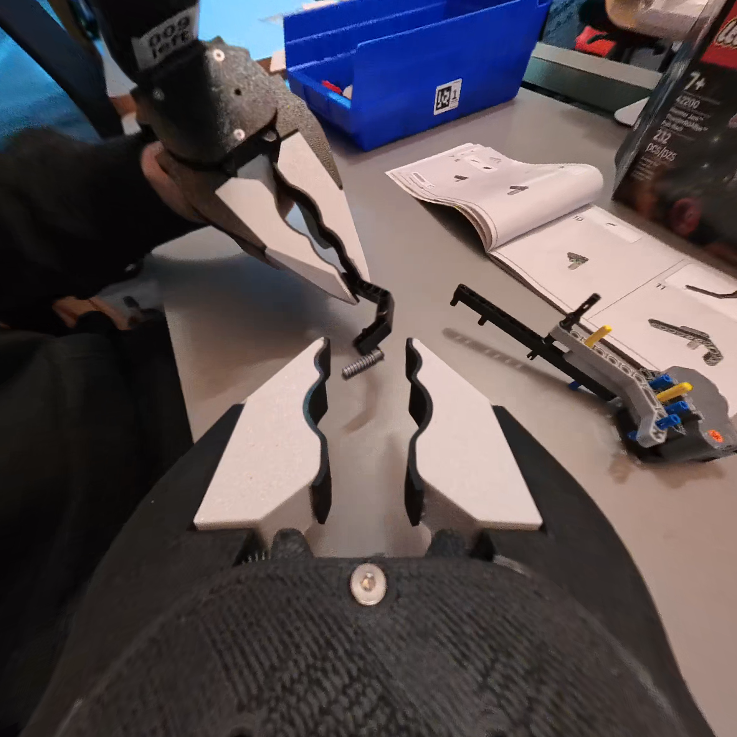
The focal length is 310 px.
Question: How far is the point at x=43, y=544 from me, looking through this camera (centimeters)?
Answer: 17.2 centimeters

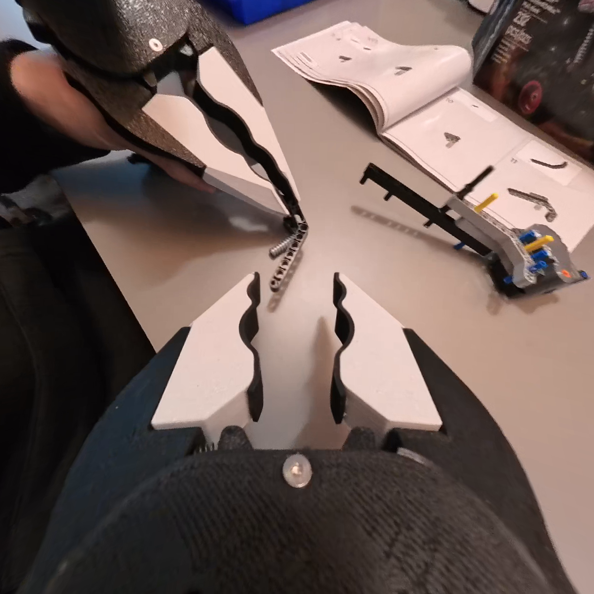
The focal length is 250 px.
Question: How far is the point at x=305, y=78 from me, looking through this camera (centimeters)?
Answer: 28.6 centimeters

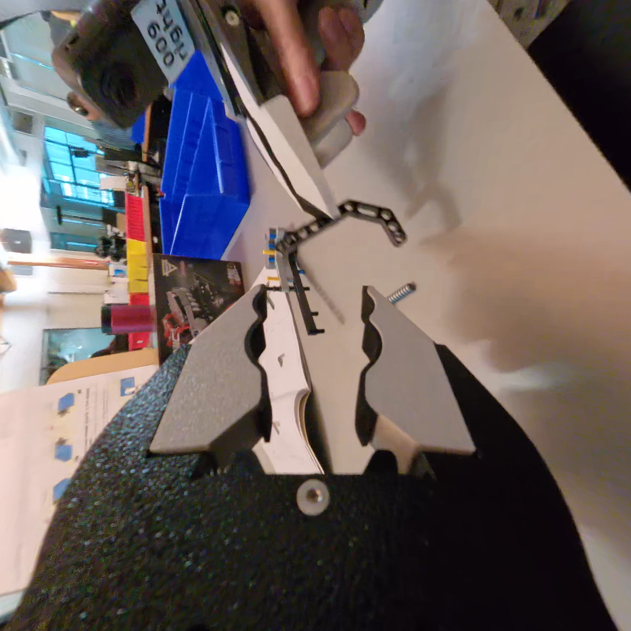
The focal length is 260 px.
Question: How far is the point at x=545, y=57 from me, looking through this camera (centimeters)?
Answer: 15.8 centimeters

